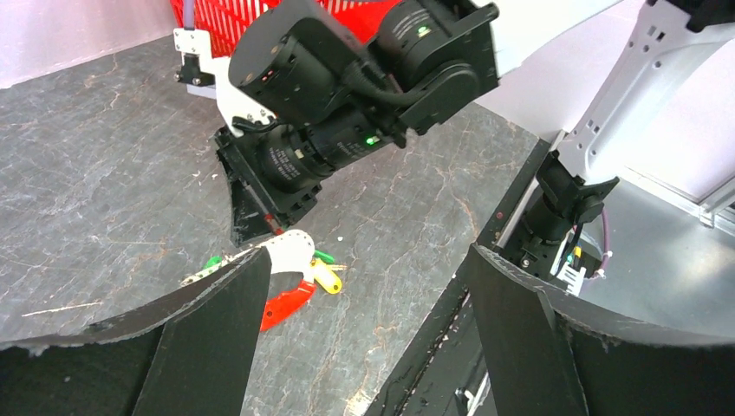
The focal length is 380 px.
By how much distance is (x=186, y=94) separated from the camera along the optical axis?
2.071 feet

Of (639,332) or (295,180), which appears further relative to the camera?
(295,180)

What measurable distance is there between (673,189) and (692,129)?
0.120m

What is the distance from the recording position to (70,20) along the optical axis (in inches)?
23.51

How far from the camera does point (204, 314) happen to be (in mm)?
91

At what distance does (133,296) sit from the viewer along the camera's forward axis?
407mm

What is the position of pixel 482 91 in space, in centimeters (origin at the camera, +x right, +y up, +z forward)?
(7.7, 8.3, 26.4)

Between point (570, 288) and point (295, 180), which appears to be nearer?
point (295, 180)

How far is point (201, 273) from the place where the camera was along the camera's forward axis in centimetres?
43.3

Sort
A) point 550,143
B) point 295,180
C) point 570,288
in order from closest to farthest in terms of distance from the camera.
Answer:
point 295,180
point 570,288
point 550,143

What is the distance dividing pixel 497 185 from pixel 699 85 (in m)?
0.364

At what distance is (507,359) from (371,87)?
0.613ft

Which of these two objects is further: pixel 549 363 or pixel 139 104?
pixel 139 104

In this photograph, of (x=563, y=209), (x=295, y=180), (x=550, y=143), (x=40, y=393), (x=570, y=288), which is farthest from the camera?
(x=550, y=143)

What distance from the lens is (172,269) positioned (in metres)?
0.435

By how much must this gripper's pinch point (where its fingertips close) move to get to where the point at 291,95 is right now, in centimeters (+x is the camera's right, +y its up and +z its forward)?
(-4.8, 8.7, 7.8)

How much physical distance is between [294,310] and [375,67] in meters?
0.291

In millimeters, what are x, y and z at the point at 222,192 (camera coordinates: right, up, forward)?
(-209, 22, 517)

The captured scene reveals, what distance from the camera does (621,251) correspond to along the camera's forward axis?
0.586 m

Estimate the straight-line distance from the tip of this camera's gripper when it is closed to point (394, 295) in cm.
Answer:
33.2

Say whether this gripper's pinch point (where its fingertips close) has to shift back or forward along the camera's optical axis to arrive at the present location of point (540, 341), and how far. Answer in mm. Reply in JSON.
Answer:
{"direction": "back", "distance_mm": 63}

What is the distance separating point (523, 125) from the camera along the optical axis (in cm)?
82.1

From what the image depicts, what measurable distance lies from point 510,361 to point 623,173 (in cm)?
76.6

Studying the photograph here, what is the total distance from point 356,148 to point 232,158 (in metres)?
0.102

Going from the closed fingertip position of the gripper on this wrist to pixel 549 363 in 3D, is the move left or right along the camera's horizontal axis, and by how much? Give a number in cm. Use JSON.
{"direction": "right", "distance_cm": 4.0}

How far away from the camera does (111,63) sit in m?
0.646

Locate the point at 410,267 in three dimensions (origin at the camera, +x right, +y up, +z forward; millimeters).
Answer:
(49, -78, 498)
